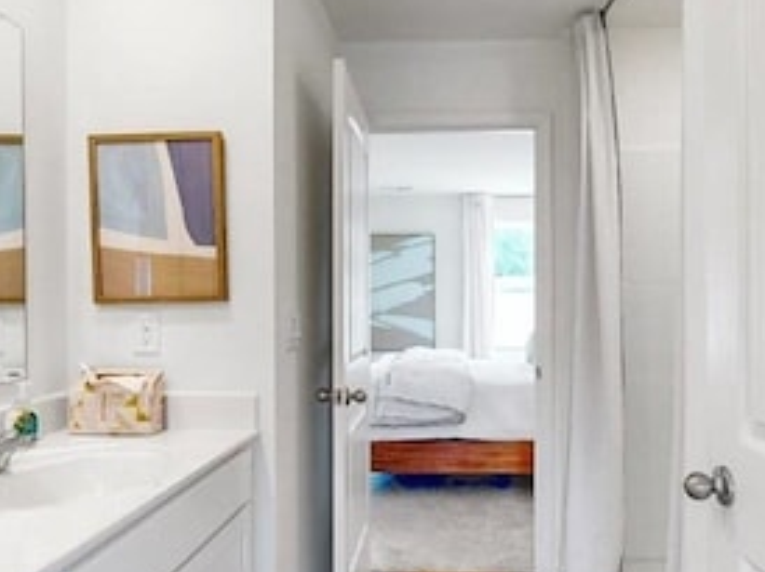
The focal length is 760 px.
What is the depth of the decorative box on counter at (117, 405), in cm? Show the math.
Endpoints: (68, 402), (166, 402)
Actual size ≈ 25.1 cm
Apparent size = 166 - 68 = 98 px
Distance from the camera = focal length * actual size / apparent size = 760 * 25.1 / 98 = 194.7 cm
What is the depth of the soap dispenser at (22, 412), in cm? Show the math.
Endpoints: (24, 378), (24, 446)
Actual size ≈ 15.0 cm
Apparent size = 446 - 378 = 68 px
Distance from the camera = focal length * actual size / apparent size = 760 * 15.0 / 68 = 167.6 cm
